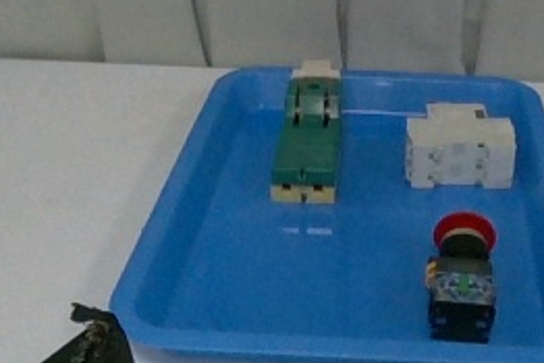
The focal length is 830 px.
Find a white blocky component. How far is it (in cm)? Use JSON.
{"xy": [455, 146], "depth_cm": 58.2}
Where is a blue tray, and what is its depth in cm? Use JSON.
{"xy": [235, 274], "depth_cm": 51.2}
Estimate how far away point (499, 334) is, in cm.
47.1
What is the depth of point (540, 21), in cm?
70.4
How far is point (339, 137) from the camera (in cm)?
60.3
